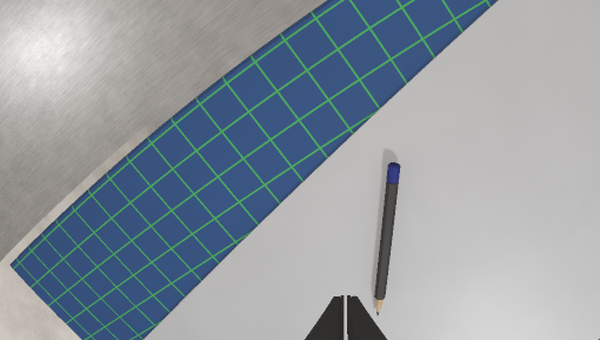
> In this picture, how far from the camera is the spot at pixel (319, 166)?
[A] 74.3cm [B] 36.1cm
B
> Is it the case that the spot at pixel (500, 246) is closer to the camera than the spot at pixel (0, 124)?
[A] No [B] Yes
B
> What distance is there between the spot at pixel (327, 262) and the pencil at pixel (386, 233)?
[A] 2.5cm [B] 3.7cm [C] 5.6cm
C
